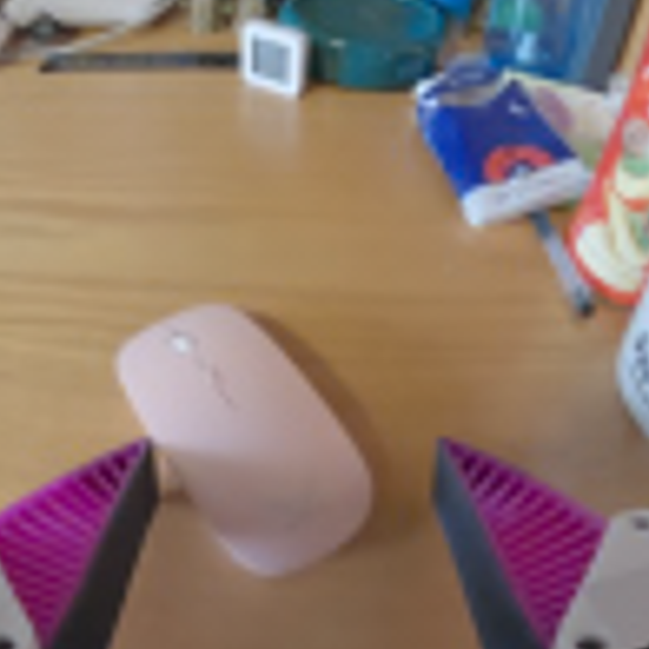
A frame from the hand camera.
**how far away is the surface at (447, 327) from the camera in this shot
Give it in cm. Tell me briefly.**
Along the camera's viewing axis, the surface at (447, 327) is 26.0 centimeters out.

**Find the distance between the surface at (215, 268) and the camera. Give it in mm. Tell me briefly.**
The depth of the surface at (215, 268) is 269 millimeters.

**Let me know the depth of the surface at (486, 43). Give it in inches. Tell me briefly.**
The camera is separated from the surface at (486, 43) by 15.5 inches.

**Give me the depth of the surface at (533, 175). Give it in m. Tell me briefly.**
The distance between the lens and the surface at (533, 175) is 0.290 meters.

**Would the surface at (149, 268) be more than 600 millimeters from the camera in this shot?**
No.

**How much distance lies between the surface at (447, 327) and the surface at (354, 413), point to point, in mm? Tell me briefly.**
distance from the surface at (447, 327) to the surface at (354, 413) is roughly 62 millimeters

